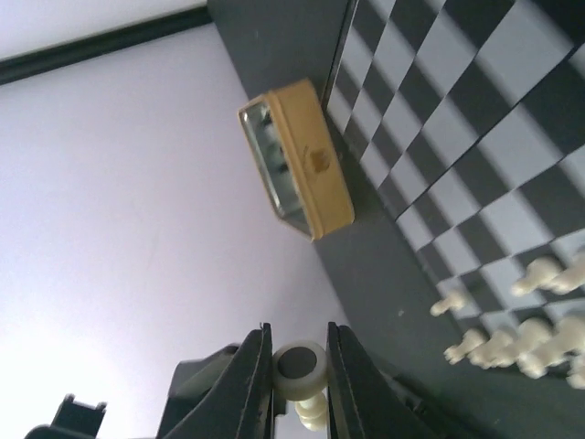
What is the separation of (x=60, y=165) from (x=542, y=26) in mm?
746

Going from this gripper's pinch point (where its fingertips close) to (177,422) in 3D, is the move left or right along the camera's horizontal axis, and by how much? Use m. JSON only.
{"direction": "left", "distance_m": 0.061}

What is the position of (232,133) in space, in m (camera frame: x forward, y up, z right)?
(0.736, 0.180, -0.115)

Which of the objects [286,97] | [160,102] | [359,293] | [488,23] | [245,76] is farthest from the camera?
[160,102]

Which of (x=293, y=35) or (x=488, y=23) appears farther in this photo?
(x=293, y=35)

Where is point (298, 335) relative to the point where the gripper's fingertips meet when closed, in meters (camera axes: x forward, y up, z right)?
(0.631, -0.200, 0.017)

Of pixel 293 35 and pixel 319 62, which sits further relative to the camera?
pixel 293 35

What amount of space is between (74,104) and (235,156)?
321 mm

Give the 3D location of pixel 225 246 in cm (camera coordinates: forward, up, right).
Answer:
(71.1, -5.1, -12.6)

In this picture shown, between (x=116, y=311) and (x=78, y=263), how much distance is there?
0.371 feet

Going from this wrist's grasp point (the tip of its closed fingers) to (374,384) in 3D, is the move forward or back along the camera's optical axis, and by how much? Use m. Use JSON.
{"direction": "back", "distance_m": 0.034}

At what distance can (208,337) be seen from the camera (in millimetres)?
691

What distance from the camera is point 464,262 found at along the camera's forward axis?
251mm

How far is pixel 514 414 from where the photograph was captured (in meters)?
0.298

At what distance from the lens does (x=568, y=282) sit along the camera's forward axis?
0.538ft

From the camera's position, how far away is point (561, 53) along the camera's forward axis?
141 mm

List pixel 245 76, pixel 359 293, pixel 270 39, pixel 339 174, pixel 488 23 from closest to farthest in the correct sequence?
pixel 488 23 → pixel 339 174 → pixel 270 39 → pixel 359 293 → pixel 245 76

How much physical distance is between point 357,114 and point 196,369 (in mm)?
231

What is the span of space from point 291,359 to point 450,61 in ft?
0.589

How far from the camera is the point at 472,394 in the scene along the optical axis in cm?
35.0

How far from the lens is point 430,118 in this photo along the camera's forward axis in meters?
0.223

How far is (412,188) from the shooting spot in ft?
0.895

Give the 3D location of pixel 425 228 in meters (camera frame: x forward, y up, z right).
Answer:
(0.279, -0.006, 0.107)

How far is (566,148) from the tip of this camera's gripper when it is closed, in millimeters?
147

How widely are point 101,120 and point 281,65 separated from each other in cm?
42.4

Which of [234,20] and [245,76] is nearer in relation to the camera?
[234,20]

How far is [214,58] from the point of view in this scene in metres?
0.742
